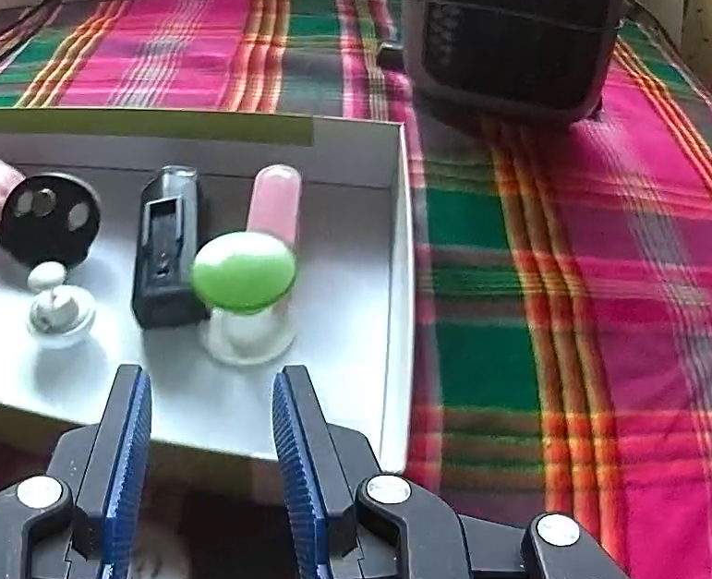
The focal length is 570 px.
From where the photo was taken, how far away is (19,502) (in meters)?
0.07

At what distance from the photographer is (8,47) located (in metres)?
0.34

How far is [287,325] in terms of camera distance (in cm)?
19.9

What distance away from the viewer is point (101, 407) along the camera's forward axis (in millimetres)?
171

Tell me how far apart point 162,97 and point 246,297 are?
0.18 m

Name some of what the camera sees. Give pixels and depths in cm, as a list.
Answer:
- white cap [150,575]: 14.0 cm

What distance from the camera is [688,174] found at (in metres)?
0.29

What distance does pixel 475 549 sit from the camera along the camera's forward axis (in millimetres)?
78

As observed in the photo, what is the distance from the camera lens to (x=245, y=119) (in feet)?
0.74

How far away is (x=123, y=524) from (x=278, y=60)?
29.9cm

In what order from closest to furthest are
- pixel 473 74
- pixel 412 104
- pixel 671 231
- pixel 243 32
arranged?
pixel 671 231, pixel 473 74, pixel 412 104, pixel 243 32

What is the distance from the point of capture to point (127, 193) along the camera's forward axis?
0.773ft

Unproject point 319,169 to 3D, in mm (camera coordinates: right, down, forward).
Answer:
(-15, -51, 242)

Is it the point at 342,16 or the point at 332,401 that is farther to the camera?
the point at 342,16

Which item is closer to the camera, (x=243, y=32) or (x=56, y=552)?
(x=56, y=552)

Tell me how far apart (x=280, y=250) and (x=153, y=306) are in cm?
4.7

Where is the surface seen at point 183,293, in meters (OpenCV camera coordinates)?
(-0.057, 0.002, 0.182)

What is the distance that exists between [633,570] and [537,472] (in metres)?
0.05
